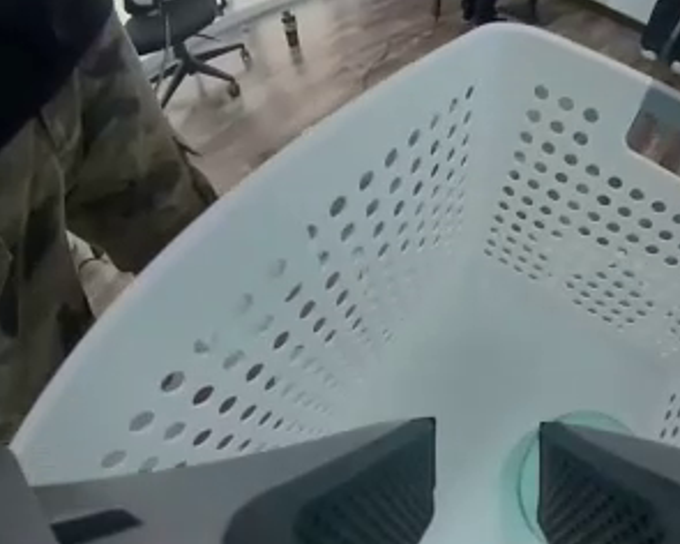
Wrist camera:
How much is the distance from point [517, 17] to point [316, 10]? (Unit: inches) About 57.6 inches
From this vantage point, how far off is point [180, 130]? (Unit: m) About 1.878 meters
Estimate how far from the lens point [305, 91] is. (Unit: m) About 1.774 meters
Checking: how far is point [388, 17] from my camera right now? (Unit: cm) About 207.4 centimeters
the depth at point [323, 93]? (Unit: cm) About 172.8 centimeters
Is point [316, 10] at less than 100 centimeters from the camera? No
